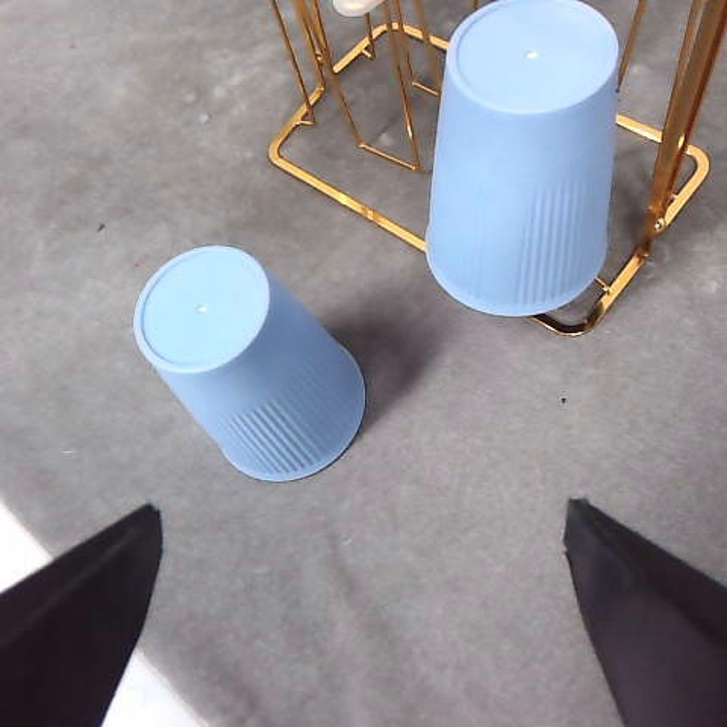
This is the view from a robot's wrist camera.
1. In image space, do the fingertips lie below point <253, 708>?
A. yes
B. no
B
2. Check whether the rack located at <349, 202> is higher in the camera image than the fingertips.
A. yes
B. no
A
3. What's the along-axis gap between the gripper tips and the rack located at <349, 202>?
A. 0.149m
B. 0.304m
B
